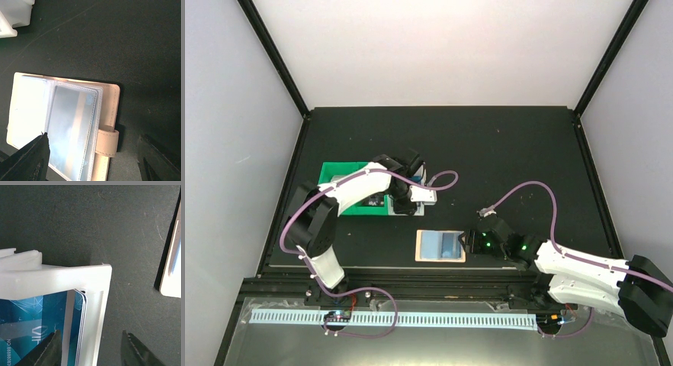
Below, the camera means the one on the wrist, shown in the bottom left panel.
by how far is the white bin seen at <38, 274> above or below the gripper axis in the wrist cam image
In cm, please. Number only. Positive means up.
4.5

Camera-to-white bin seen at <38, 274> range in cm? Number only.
6.8

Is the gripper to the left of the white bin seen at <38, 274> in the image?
Nope.

